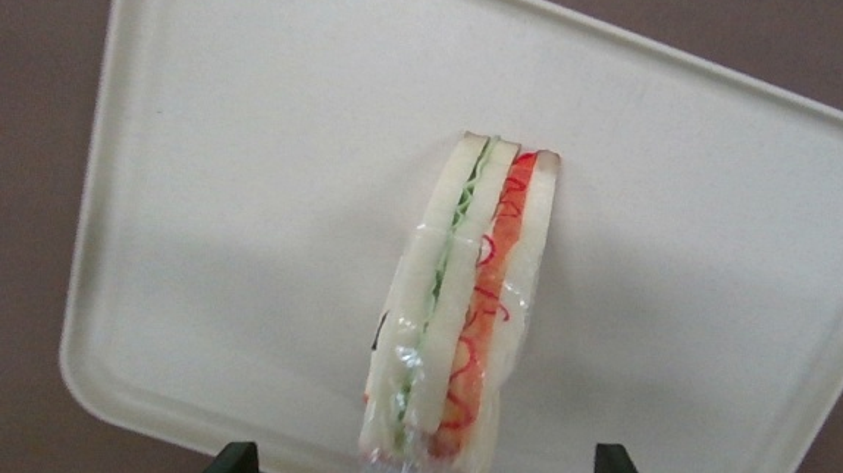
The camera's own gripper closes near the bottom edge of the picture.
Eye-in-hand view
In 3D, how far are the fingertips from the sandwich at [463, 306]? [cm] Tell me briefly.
Something like 5.2 cm.
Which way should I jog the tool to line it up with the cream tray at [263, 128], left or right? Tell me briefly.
Left, as far as I can tell.
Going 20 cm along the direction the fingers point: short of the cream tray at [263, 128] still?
no
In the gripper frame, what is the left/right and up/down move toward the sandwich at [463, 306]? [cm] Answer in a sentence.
Shift 0.9 cm to the right and 3.4 cm up.
